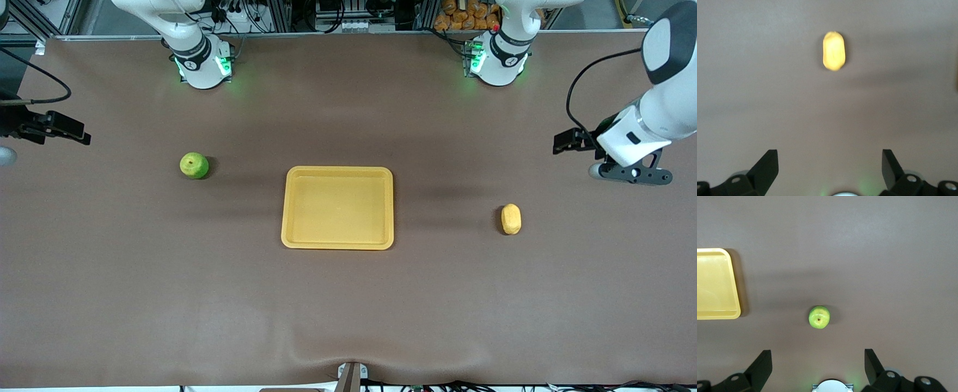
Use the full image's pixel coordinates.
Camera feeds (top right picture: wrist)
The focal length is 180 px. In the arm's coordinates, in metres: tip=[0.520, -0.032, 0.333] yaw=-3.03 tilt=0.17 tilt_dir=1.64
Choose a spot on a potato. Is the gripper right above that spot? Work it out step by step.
Potato: at (833, 50)
Spot straight below the gripper: (838, 85)
Offset right in the picture ≈ -0.008 m
Offset up in the picture ≈ 0.094 m
Picture right, in the arm's axes = (cos(yaw), sin(yaw)) = (cos(-3.03), sin(-3.03)) = (-0.994, -0.111)
Picture up, in the arm's axes = (-sin(yaw), cos(yaw)) = (0.111, -0.994)
Move = offset right × picture right + offset up × picture up = -0.008 × (-0.994, -0.111) + 0.094 × (0.111, -0.994) = (0.018, -0.093) m
Target = tip + move = (0.520, -0.032) + (0.018, -0.093) = (0.538, -0.125) m
Length of the move = √(0.018² + (-0.093)²) = 0.095 m
Lined up (within 0.02 m)? 0.095 ≥ 0.02, so no
